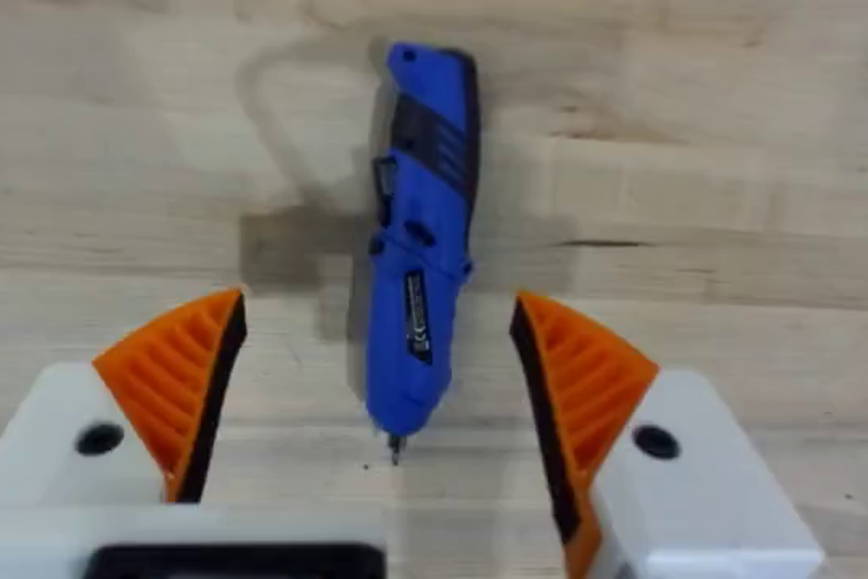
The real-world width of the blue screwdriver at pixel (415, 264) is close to 5.0cm.
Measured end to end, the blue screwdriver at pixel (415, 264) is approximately 19.6cm.
